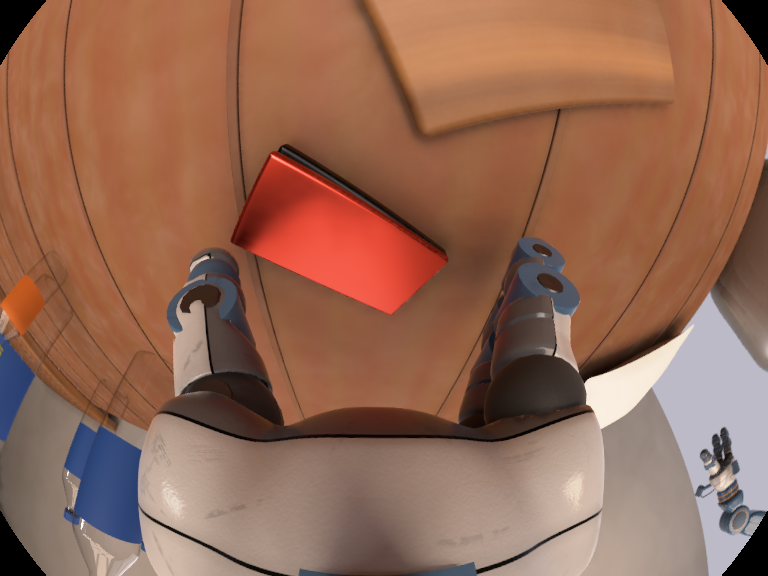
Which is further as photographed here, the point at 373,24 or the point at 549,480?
the point at 373,24

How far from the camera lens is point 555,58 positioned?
2.70 inches

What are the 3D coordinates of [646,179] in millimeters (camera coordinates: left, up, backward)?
(-177, 73, -107)

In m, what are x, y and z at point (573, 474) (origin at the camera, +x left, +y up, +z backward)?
(-0.031, -0.031, -0.028)

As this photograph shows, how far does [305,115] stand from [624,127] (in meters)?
0.17

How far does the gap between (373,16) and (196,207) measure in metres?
0.13

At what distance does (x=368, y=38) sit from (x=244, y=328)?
124 millimetres

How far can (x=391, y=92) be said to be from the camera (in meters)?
0.09

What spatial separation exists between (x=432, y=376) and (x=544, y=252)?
165 millimetres

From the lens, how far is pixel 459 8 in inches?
2.37

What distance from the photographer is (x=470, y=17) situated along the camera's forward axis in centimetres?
6.3

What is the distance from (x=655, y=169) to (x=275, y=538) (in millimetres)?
240

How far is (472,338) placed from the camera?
19.4 centimetres

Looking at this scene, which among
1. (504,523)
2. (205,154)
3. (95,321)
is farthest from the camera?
(95,321)

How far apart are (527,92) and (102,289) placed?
0.35 metres

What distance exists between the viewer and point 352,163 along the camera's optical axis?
0.373 feet

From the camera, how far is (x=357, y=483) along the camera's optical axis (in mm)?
26

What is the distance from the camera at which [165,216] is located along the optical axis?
0.12m

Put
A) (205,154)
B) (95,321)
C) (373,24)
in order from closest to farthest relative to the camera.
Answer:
1. (373,24)
2. (205,154)
3. (95,321)

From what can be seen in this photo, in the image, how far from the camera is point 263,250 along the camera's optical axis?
11.7 cm

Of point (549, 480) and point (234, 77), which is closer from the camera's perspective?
point (549, 480)

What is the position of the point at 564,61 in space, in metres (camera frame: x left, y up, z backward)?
(-0.080, 0.101, -0.068)

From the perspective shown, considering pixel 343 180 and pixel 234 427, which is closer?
pixel 234 427
